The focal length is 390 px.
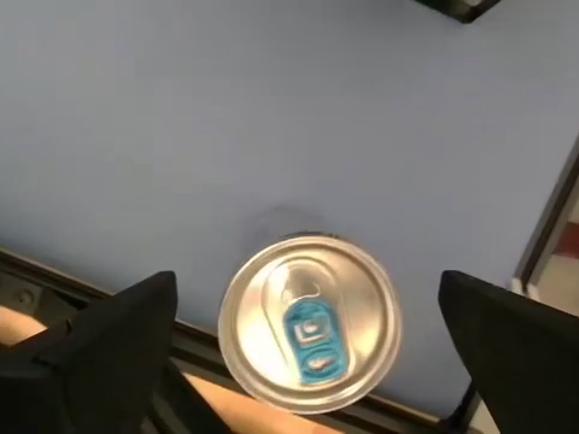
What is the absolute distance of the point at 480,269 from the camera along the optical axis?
0.263m

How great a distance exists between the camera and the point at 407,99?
244 mm

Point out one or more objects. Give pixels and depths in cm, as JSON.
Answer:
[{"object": "black frame rail", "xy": [4, 289], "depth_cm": 21.1}, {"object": "table", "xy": [366, 133], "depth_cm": 24.5}, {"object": "canned beverage", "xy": [308, 324], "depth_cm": 13.1}]

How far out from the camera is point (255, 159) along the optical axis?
0.787ft

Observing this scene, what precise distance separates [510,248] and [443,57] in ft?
0.431

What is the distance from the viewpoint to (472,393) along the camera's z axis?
263 millimetres

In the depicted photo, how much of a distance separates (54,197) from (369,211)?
195mm

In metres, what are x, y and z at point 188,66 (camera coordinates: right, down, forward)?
(-0.059, -0.088, 0.228)

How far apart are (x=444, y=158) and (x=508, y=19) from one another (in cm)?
9.1

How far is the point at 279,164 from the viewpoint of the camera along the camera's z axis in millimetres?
242

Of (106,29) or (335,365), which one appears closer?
(335,365)

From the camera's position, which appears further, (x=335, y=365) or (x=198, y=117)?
(x=198, y=117)

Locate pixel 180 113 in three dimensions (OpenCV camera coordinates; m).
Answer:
(-0.065, -0.061, 0.231)

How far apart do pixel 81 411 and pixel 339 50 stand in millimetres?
228

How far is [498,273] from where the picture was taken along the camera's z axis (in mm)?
264

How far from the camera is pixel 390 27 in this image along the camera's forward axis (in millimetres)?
237

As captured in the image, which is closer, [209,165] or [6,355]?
[6,355]

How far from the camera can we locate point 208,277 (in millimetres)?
246
